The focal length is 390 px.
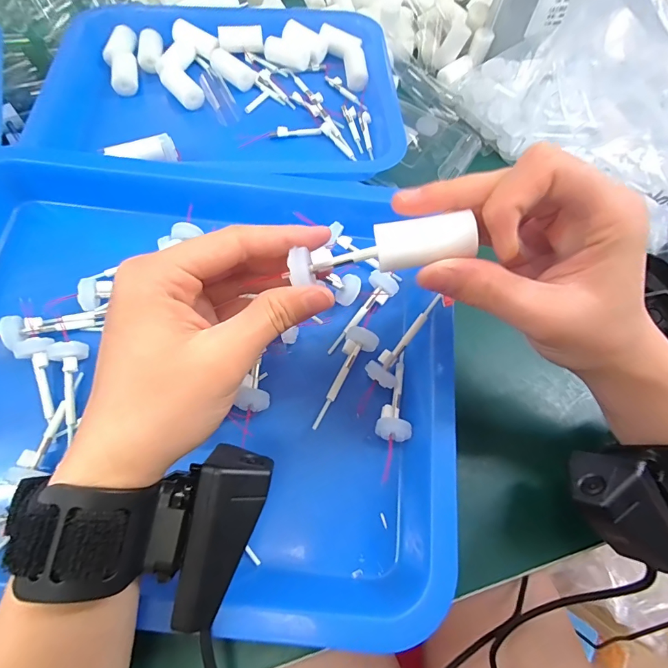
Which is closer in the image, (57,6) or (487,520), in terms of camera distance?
(487,520)

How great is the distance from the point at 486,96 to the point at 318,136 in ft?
0.557

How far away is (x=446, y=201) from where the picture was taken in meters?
0.157

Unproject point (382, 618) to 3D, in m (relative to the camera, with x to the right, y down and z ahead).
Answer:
(0.023, 0.133, 0.184)

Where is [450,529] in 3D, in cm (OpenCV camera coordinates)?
(5.9, 9.9, 19.9)

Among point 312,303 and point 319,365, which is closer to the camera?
point 312,303

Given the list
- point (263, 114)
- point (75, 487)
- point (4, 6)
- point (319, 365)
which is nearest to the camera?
point (75, 487)

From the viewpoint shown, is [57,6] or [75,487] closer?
[75,487]

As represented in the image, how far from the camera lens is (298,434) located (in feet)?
0.794

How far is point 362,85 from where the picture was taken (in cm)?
36.3

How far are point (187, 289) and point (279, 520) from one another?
0.146 metres

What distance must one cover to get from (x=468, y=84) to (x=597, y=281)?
313 mm

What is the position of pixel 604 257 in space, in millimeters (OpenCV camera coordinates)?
(107, -30, 154)

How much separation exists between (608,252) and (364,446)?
15.9cm

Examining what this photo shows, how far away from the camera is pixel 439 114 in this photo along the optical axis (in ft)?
1.248

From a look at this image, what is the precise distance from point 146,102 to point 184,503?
0.343 metres

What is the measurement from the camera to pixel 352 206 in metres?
0.274

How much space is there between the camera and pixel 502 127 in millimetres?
360

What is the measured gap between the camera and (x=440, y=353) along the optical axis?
23.1 cm

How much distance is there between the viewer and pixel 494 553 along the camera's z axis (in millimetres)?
224

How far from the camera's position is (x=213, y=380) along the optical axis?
148 millimetres

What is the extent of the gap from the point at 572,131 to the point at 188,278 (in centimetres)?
34.7

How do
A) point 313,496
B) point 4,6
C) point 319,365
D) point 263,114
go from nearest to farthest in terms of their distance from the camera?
point 313,496 → point 319,365 → point 263,114 → point 4,6
